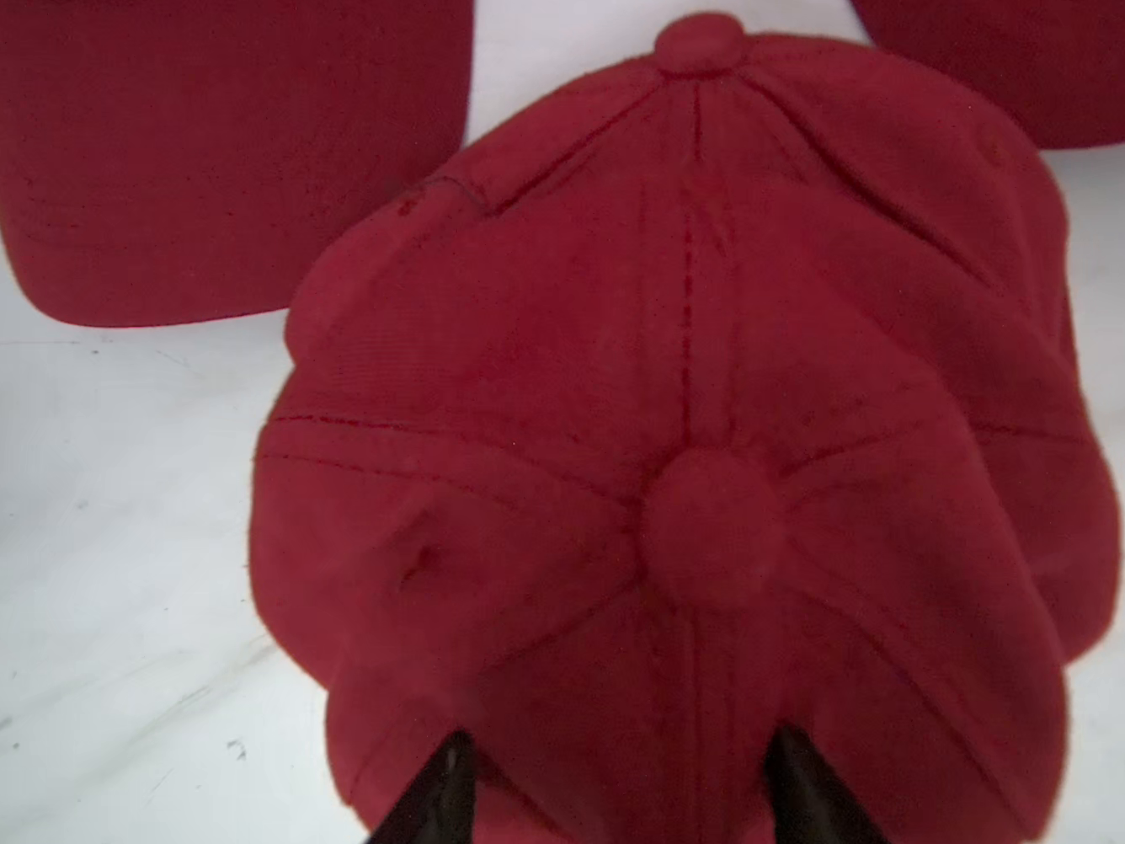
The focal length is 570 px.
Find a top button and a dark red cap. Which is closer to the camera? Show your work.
Top button: pixel (704, 41), depth: about 9.9 cm
Dark red cap: pixel (1114, 49), depth: about 13.2 cm
Depths: 9.9 < 13.2
Answer: top button
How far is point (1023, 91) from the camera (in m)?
0.141
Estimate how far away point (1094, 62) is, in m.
0.134
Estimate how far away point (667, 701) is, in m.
0.079
